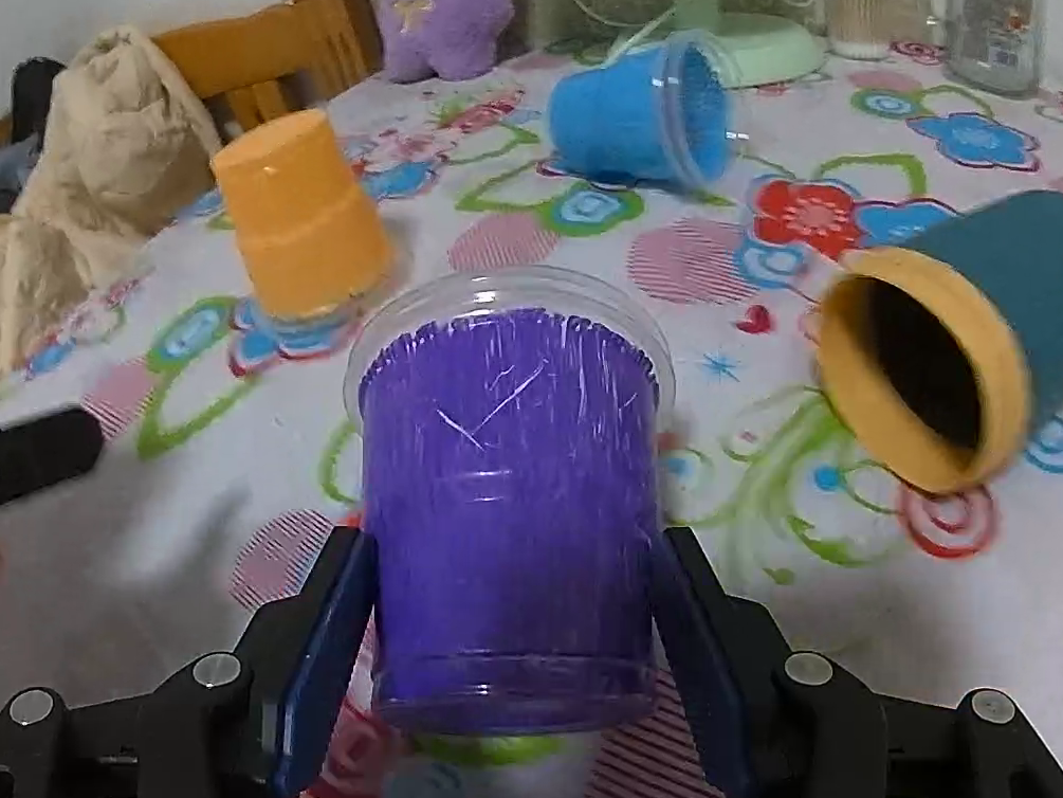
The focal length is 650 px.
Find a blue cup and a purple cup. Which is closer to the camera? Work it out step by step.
Blue cup: pixel (648, 114), depth ≈ 25.7 cm
Purple cup: pixel (507, 401), depth ≈ 10.9 cm
Depths: 10.9 < 25.7
Closer to the camera: purple cup
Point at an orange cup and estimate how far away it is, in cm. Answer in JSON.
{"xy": [313, 243], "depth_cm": 24.5}
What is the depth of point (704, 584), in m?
0.093
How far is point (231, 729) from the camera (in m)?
0.066
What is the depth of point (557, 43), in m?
0.566
